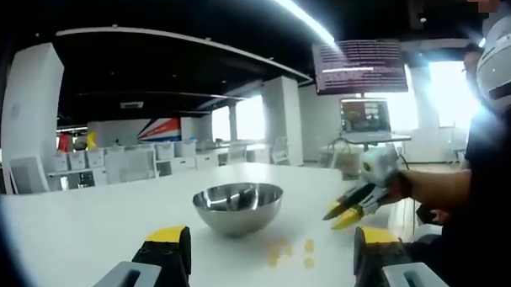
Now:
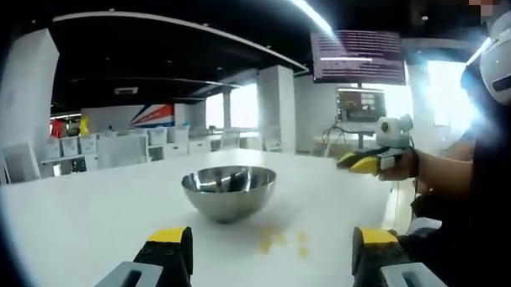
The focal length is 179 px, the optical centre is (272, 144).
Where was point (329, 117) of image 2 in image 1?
[334, 127]
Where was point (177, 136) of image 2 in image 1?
[184, 150]
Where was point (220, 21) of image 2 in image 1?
[222, 35]
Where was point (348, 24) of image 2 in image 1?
[348, 34]
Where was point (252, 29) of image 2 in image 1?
[254, 42]
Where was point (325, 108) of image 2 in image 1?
[330, 118]
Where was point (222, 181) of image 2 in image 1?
[231, 198]
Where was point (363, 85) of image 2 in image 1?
[366, 95]
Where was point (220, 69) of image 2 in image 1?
[224, 82]
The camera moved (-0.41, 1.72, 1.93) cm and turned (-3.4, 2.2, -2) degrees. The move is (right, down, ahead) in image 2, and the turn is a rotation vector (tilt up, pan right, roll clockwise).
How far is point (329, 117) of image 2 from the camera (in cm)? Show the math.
Match in image 1: (334, 127)
Lens distortion: small
With the camera's turn undone = (334, 127) rotated by (3.4, -2.2, 2) degrees = (328, 119)
Parallax in y = 119 - 117 = 2 px, too small to triangulate
Depth: about 468.8 cm
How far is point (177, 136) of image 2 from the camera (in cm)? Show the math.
Match in image 1: (184, 150)
Lens distortion: too large to triangulate
Depth: about 234.0 cm
